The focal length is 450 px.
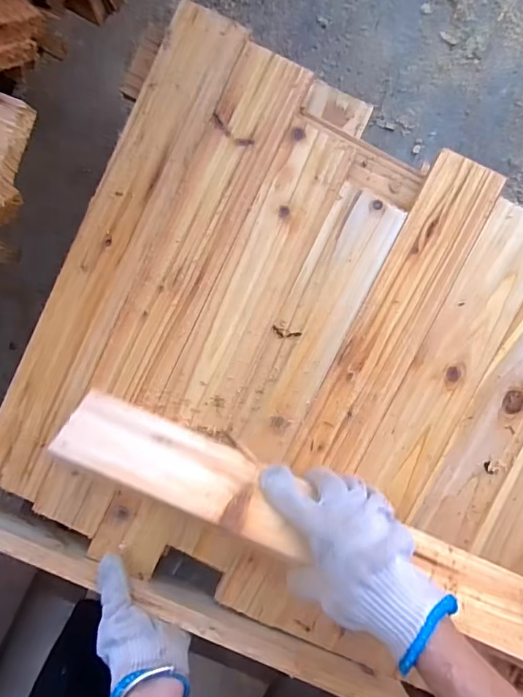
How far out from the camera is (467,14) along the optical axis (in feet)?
2.144

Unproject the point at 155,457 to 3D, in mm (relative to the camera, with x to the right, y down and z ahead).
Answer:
(-98, 101, 426)

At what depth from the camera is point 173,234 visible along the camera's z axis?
44.2cm

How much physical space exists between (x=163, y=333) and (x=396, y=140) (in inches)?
19.27

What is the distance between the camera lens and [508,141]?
678mm

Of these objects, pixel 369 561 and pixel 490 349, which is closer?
pixel 369 561

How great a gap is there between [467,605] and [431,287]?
0.296m

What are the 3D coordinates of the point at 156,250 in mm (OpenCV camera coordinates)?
(-104, -97, 443)

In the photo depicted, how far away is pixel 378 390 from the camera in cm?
45.5

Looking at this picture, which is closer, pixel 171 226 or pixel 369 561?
pixel 369 561

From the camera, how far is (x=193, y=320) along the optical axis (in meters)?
0.452

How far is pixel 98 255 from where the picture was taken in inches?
17.55

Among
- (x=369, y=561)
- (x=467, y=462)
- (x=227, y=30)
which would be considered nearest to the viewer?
(x=369, y=561)

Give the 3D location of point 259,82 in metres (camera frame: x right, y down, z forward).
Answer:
(-0.002, -0.256, 0.419)

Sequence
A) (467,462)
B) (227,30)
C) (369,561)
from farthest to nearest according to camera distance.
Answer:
(467,462) → (227,30) → (369,561)

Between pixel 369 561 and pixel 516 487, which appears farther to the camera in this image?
pixel 516 487

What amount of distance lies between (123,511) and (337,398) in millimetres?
254

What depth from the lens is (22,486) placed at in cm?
48.2

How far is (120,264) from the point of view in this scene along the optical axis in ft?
1.464

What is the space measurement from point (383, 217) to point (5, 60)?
352mm

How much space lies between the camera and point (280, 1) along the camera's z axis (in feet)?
2.181

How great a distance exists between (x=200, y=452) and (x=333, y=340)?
171 millimetres

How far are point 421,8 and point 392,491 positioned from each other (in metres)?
0.703
